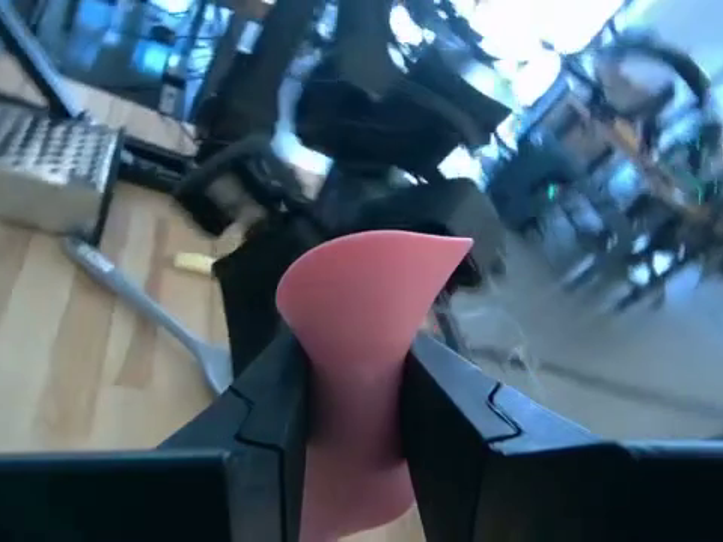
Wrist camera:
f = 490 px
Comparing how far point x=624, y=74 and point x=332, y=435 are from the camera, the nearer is point x=332, y=435.
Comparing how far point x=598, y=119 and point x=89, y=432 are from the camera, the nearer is point x=89, y=432.
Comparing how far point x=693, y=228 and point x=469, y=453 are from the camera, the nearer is point x=469, y=453.
